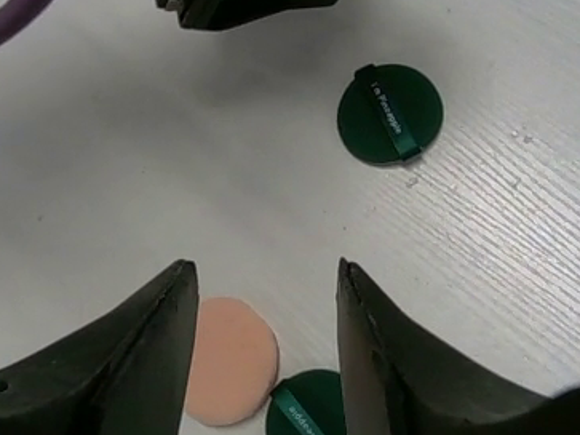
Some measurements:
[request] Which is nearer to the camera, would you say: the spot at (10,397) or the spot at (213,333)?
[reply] Of the two, the spot at (10,397) and the spot at (213,333), the one nearest the camera is the spot at (10,397).
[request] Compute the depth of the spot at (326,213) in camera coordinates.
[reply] The camera is separated from the spot at (326,213) by 31.2 centimetres.
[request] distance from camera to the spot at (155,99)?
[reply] The camera is separated from the spot at (155,99) by 36.4 centimetres.
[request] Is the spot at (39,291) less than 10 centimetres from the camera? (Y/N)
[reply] N
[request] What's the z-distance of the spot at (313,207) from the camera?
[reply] The camera is separated from the spot at (313,207) by 31.5 centimetres.
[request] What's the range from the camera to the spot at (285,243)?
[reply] The camera depth at the spot at (285,243) is 31.6 centimetres.
